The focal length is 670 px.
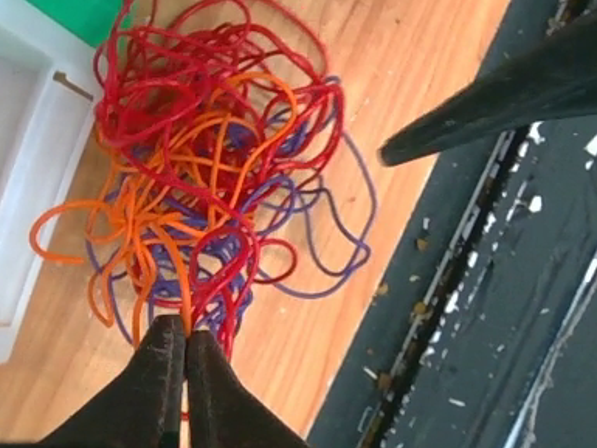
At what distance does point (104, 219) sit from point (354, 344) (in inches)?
5.43

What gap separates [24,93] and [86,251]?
0.069m

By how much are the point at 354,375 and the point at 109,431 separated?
265 millimetres

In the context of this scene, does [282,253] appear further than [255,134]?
Yes

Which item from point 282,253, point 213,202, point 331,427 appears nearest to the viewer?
point 213,202

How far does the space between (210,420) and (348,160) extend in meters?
0.234

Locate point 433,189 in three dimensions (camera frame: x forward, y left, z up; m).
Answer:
(0.339, -0.063, 0.016)

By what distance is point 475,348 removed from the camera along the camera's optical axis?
34.7 cm

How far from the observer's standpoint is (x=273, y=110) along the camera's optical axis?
0.289 meters

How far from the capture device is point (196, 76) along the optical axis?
0.260 metres

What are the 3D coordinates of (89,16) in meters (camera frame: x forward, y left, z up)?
(0.220, 0.071, 0.070)

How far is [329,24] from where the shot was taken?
30.4 centimetres

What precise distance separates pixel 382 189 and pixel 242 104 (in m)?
0.090

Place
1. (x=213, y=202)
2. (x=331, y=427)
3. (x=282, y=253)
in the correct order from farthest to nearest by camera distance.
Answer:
1. (x=331, y=427)
2. (x=282, y=253)
3. (x=213, y=202)

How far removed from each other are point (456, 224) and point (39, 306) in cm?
20.3

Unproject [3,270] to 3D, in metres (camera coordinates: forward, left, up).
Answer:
(0.223, 0.104, -0.016)

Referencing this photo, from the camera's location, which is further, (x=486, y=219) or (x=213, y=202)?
(x=486, y=219)

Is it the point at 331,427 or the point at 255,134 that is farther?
the point at 331,427

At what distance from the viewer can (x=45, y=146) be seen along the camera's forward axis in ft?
0.741

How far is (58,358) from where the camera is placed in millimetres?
272

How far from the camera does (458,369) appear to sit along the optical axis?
34.4 centimetres

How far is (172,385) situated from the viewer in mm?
100

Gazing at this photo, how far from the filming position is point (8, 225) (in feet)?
0.724
